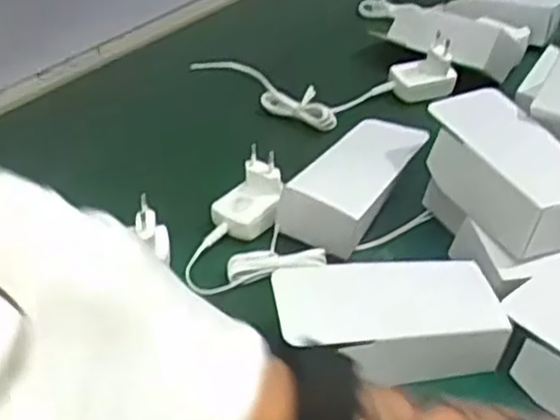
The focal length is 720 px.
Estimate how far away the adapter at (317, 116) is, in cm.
71.1
